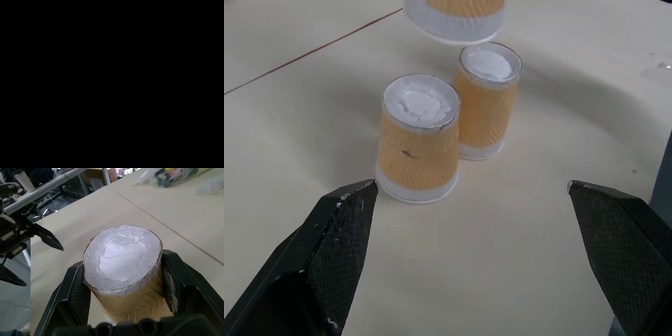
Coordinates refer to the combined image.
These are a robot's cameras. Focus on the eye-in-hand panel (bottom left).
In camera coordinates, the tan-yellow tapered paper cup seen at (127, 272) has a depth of 2.9 inches.
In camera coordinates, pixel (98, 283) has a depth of 2.9 inches.
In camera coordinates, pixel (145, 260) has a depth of 2.9 inches.
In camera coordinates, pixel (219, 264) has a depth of 10.3 inches.
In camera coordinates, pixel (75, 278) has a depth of 3.0 inches.
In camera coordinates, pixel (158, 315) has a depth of 3.4 inches.
